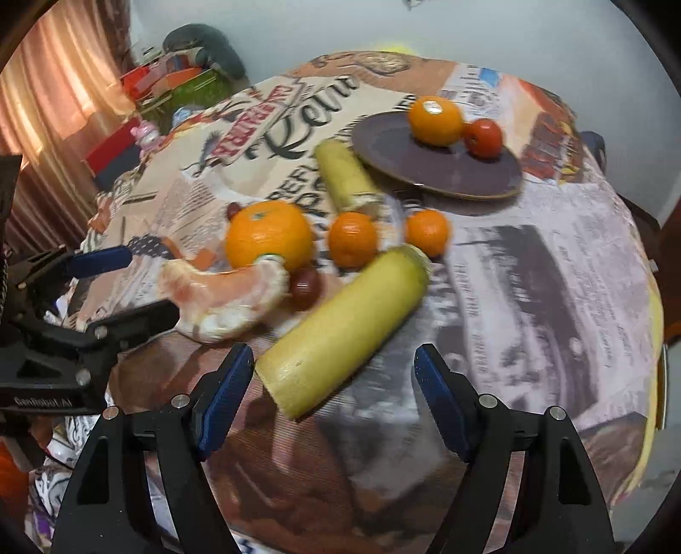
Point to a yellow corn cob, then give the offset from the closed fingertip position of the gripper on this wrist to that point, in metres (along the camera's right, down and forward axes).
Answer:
[345, 324], offset (0.005, -0.018, -0.010)

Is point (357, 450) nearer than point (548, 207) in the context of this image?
Yes

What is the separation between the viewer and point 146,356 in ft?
0.487

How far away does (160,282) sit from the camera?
16.1 cm

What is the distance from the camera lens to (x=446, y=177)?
0.731 ft

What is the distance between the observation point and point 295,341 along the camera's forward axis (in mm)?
116

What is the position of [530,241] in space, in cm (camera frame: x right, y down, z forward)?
(17.1, -3.5, 17.8)

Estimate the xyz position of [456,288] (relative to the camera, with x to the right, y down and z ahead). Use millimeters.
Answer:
(81, 4, 160)

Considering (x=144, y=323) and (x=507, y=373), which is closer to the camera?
(x=144, y=323)

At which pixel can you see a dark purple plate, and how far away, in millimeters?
[426,166], 235 millimeters

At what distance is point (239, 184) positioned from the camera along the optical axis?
0.871 feet

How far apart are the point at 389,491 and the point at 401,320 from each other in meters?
0.090

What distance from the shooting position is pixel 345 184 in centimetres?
19.3

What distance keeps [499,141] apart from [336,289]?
0.244 metres

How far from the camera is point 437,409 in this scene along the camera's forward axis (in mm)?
82

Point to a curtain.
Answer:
[64, 98]

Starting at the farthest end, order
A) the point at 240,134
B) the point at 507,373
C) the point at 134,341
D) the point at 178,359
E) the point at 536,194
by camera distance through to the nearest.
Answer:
the point at 240,134
the point at 536,194
the point at 178,359
the point at 507,373
the point at 134,341

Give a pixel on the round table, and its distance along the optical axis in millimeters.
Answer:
(553, 264), 162 millimeters

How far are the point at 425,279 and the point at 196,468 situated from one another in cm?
13.9

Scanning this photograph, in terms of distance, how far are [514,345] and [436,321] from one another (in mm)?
57

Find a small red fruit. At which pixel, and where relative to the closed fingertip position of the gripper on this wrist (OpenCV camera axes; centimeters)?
[483, 139], offset (16.2, -19.0, 8.9)

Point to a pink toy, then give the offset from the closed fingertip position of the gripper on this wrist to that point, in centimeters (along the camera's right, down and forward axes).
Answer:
[147,134], offset (-64.8, -55.4, 51.5)

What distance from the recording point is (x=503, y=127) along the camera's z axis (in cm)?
27.0
